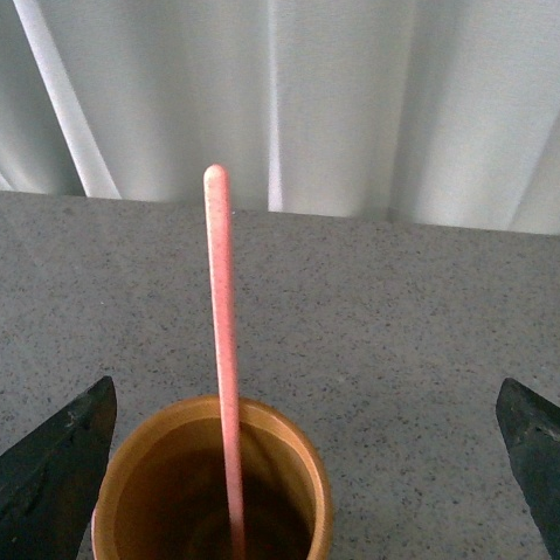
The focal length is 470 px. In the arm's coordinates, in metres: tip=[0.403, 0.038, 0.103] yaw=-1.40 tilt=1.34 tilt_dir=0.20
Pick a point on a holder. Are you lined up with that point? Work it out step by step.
Holder: pixel (213, 483)
Where the gripper would land if lowered straight down: (303, 520)
Error right in the picture ≈ -0.041 m
Error up in the picture ≈ 0.035 m
Picture right, in the arm's axes = (cos(yaw), sin(yaw)) = (cos(-1.40), sin(-1.40)) = (0.170, -0.985)
Picture up, in the arm's axes = (-sin(yaw), cos(yaw)) = (0.985, 0.170)
Move = error right * picture right + error up * picture up = -0.041 * (0.170, -0.985) + 0.035 * (0.985, 0.170) = (0.028, 0.046) m
Goal = tip + move = (0.403, 0.038) + (0.028, 0.046) = (0.431, 0.084) m
Distance to move = sqrt(0.028^2 + 0.046^2) = 0.054 m
Lined up (within 0.02 m)? 0.054 >= 0.02, so no
